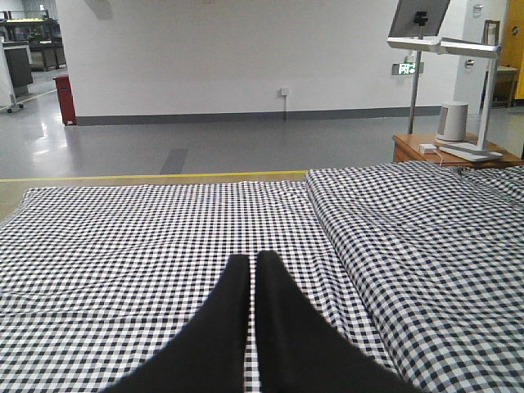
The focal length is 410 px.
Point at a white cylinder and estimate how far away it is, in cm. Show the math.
Pixel: (453, 110)
Endpoints: (450, 141), (453, 101)
Apparent size = √((453 - 450)² + (141 - 101)²) = 40 px
True size ≈ 17.8 cm
Depth = focal length × true size / apparent size = 410 × 17.8 / 40 = 182.4 cm
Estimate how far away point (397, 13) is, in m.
2.04
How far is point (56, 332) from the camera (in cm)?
77.5
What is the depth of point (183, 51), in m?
4.20
